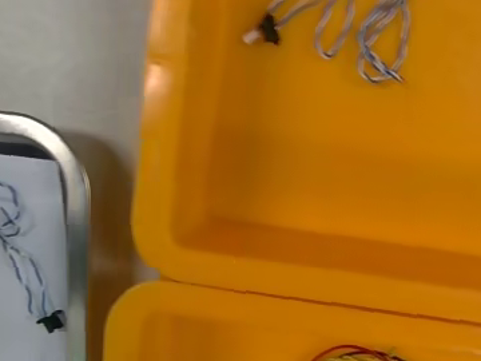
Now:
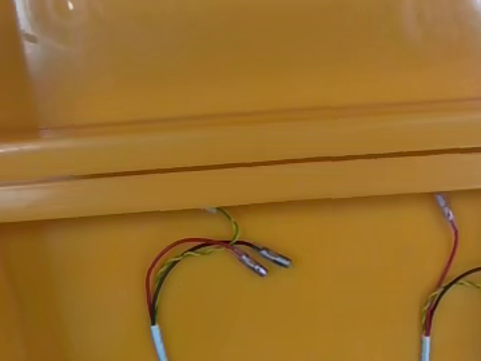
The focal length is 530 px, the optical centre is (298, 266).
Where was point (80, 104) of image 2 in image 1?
[290, 213]
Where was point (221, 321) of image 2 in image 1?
out of view
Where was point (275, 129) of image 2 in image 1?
out of view
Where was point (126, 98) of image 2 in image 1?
[331, 216]
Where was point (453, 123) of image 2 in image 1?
out of view
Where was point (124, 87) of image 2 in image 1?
[333, 207]
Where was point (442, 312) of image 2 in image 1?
out of view
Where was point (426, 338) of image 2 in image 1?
out of view
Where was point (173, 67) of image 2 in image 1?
[379, 199]
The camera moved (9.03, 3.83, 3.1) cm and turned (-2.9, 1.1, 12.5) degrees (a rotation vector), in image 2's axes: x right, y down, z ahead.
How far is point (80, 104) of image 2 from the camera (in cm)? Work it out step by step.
Same point in image 1: (290, 213)
Lens distortion: small
With the camera's turn undone = (290, 213) rotated by (2.9, -1.1, -12.5) degrees = (266, 190)
Parallax in x = 266 − 80 = 186 px
Pixels from centre = 266 − 298 = -32 px
Depth = (focal length × move right − pixels from centre × move ahead) / parallax = (530 × 9.03 − (-32) × 3.1) / 186 = (4785.9 − (-99.2)) / 186 = 4885.1 / 186 = 26.3 cm
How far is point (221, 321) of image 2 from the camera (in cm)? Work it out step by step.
Same point in image 1: out of view, so can't triangulate
Depth ≈ 29.6 cm
